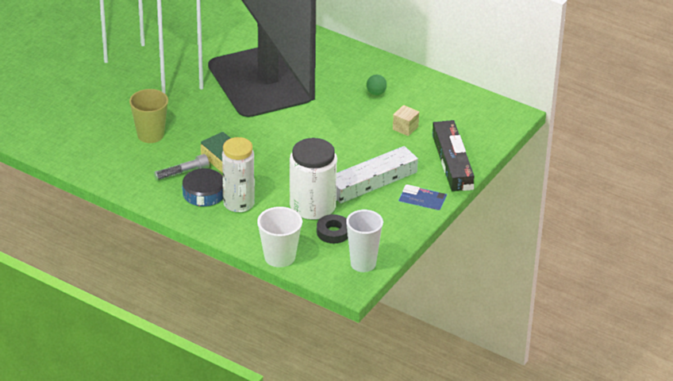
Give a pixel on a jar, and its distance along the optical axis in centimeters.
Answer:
[238, 175], 379.1 centimeters

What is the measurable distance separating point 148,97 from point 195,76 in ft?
0.671

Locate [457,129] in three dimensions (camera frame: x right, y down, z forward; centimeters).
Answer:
(24.6, -12.3, 401.4)

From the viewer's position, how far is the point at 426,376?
4553mm

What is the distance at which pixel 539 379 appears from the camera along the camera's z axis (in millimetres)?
4551

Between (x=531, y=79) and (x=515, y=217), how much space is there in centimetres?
37.8

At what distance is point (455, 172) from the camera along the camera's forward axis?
3906mm

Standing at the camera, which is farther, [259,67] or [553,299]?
[553,299]

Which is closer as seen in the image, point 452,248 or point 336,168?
point 336,168

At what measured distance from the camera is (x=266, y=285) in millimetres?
4786

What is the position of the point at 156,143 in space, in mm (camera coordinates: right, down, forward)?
(-366, -96, 4023)

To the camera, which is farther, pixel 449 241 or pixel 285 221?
pixel 449 241

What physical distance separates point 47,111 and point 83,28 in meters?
0.304

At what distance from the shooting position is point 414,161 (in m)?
3.940

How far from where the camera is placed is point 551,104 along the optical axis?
13.474ft

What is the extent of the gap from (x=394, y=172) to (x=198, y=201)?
1.294ft

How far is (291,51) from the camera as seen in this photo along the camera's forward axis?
3.933m

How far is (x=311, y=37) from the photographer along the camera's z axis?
380.1 cm

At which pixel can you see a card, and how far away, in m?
[422,198], 3.900 m
